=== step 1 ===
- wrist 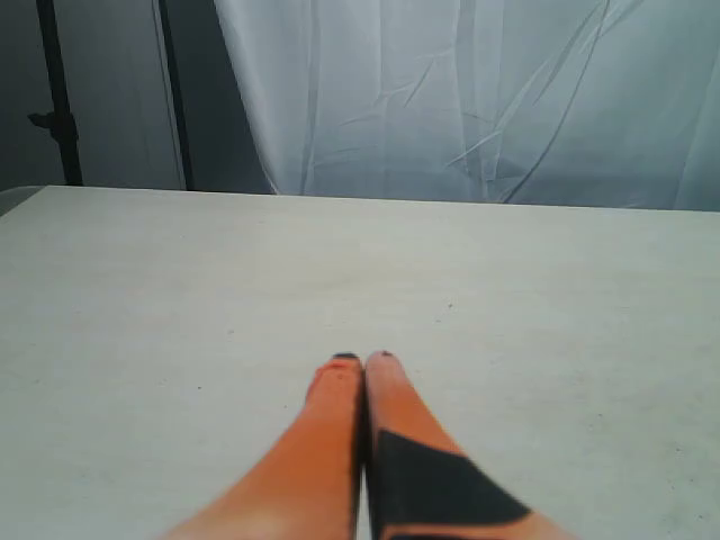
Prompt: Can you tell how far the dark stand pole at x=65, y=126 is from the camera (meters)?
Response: roughly 0.750 m

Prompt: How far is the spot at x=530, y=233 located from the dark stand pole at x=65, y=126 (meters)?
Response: roughly 0.617 m

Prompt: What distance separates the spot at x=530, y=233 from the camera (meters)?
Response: roughly 0.631 m

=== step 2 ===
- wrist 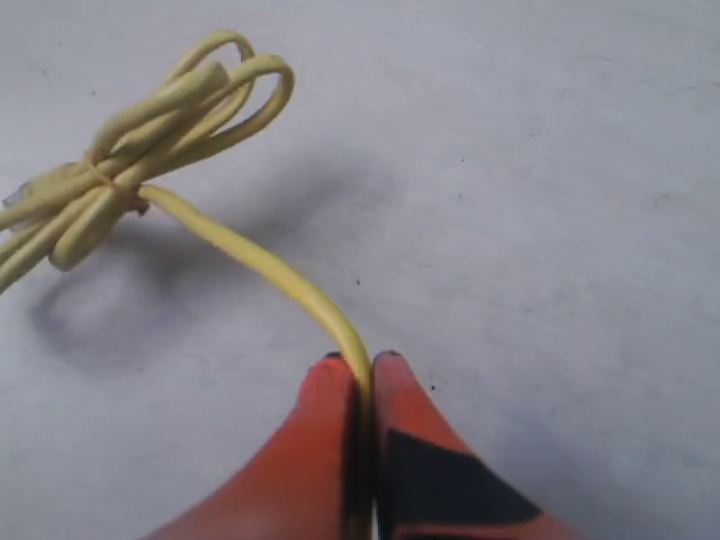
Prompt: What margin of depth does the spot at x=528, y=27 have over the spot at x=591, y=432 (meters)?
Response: roughly 0.039 m

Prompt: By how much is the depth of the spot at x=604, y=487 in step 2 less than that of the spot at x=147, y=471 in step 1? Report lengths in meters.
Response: 0.135 m

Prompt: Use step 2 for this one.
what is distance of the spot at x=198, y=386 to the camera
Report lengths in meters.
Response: roughly 0.195 m

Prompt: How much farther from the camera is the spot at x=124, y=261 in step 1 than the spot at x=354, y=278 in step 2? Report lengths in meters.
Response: 0.343 m

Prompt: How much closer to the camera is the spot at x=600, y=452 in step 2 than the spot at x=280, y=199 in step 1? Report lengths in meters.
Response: 0.492 m

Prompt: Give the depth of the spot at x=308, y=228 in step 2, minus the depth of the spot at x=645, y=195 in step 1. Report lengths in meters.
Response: -0.556 m

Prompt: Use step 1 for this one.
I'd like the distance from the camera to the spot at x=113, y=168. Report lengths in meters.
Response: roughly 1.046 m

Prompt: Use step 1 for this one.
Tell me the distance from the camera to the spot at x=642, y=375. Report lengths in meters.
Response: roughly 0.424 m

